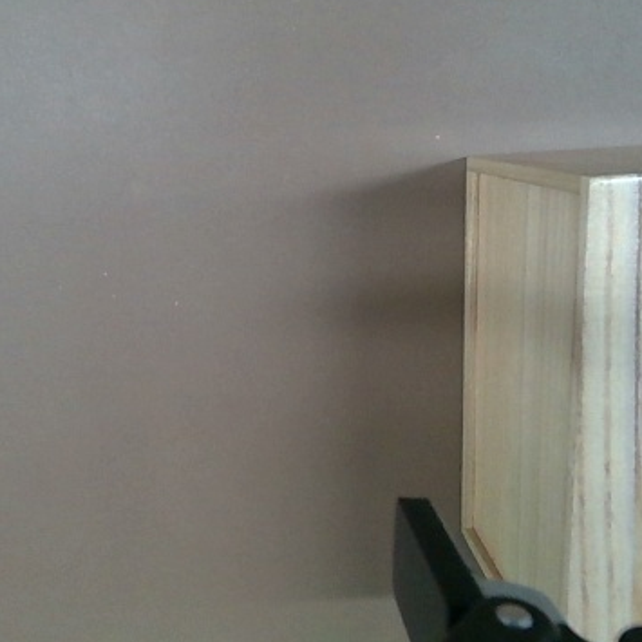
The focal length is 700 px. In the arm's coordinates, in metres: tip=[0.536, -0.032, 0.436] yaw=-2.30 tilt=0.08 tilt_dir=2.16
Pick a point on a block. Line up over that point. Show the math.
Block: pixel (635, 481)
Going straight down, the gripper lands at: (232, 258)
Gap right in the image ≈ 0.240 m
Gap up in the image ≈ -0.106 m
Image right, in the arm's axes = (cos(yaw), sin(yaw)) = (cos(-2.30), sin(-2.30)) = (-0.666, -0.746)
Image up, in the arm's axes = (-sin(yaw), cos(yaw)) = (0.746, -0.666)
Move = gap right * image right + gap up * image up = 0.240 * (-0.666, -0.746) + (-0.106) * (0.746, -0.666) = (-0.239, -0.108) m
New position = tip + move = (0.536, -0.032) + (-0.239, -0.108) = (0.297, -0.140) m
Distance to move = sqrt((-0.239)^2 + (-0.108)^2) = 0.262 m
Lined up before moving (within 0.02 m)? 0.262 >= 0.02, so no
